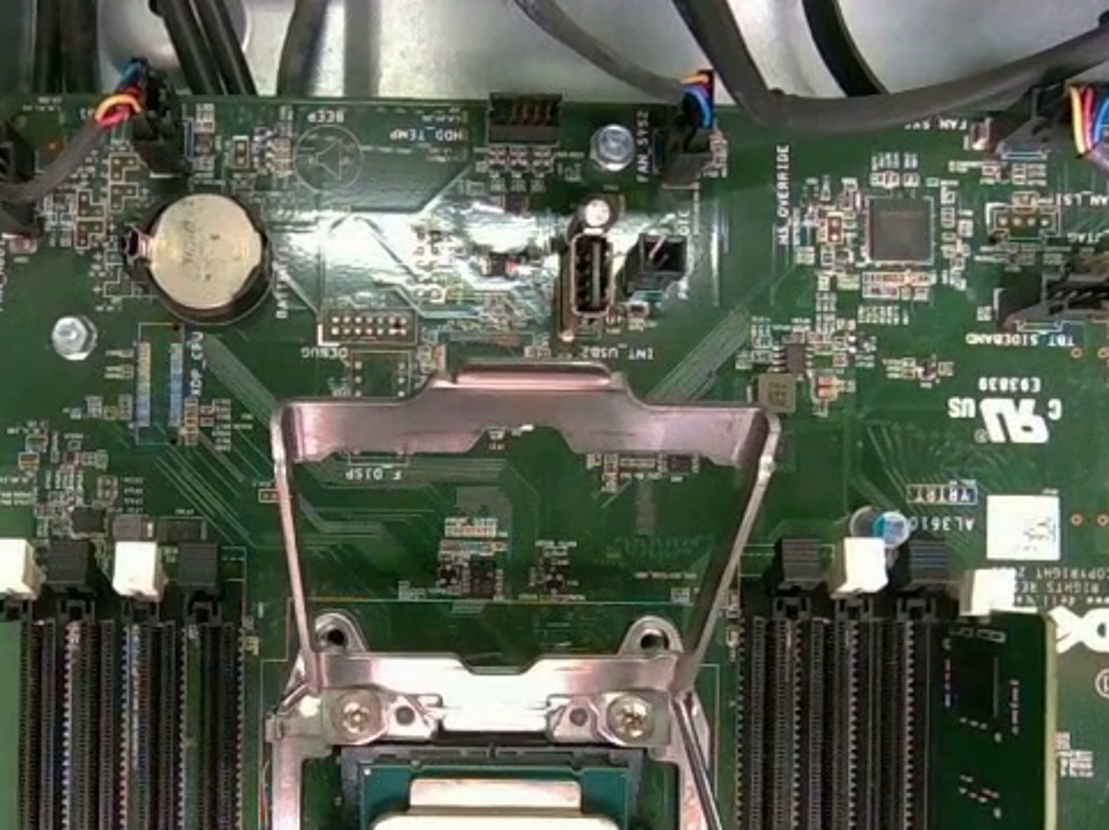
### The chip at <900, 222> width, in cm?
Maybe 1.2 centimeters.

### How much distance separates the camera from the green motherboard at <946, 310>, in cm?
16.2 centimeters or so.

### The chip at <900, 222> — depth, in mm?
It's 162 millimeters away.

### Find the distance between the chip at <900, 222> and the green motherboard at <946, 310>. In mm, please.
Around 18 millimeters, point to point.

